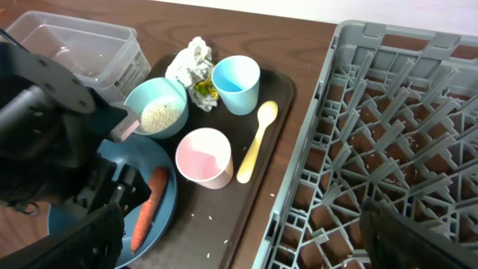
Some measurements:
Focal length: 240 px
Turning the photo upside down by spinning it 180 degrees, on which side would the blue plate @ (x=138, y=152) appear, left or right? Right.
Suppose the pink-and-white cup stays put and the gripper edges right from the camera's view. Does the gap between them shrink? No.
